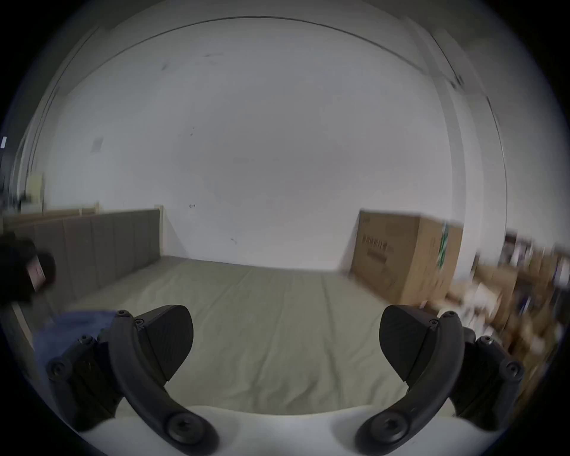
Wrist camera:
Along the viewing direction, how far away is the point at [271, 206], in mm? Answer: Maybe 1142mm.
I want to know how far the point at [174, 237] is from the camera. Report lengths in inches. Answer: Roughly 42.7in.
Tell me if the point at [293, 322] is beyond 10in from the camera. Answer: yes
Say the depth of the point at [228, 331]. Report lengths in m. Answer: Roughly 0.465m.
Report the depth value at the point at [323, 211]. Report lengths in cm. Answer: The depth is 118.8cm.
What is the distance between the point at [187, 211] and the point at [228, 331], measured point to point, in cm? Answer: I'd say 91.3cm.
